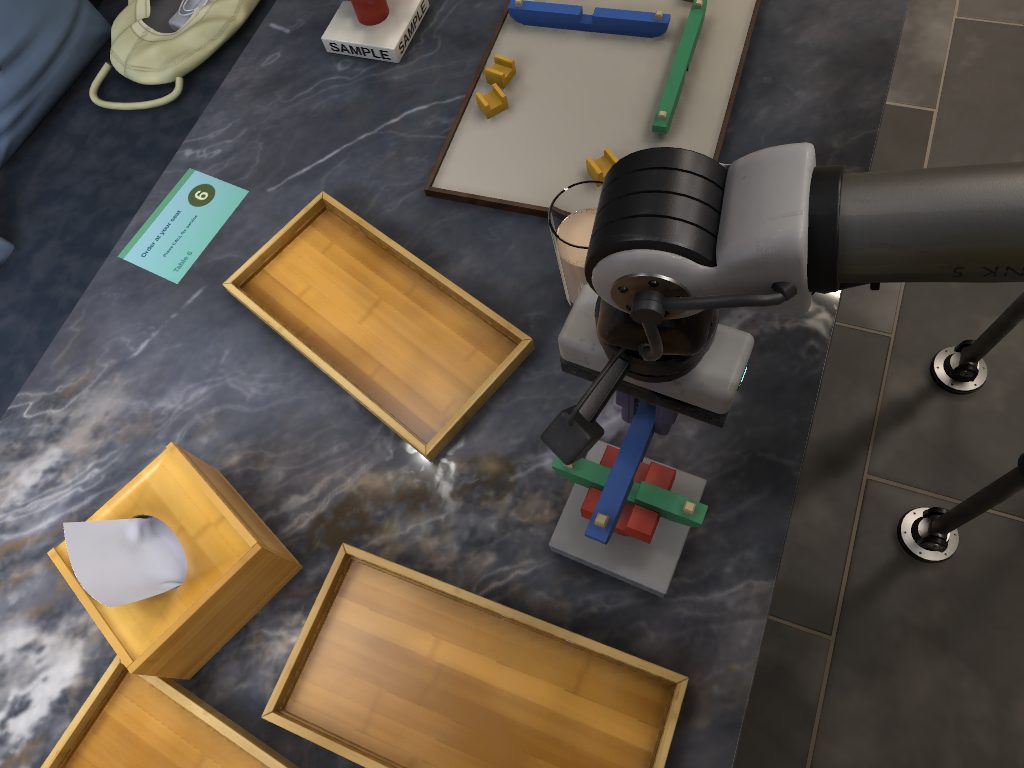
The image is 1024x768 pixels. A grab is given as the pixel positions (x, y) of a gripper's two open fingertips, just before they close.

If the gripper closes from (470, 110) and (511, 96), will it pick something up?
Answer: Yes

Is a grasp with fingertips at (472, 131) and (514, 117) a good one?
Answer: No

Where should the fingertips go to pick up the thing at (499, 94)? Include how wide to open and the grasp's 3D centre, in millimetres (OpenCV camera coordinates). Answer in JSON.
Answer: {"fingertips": [[473, 115], [510, 95]], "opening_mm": 52, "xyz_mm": [-24, -342, 906]}

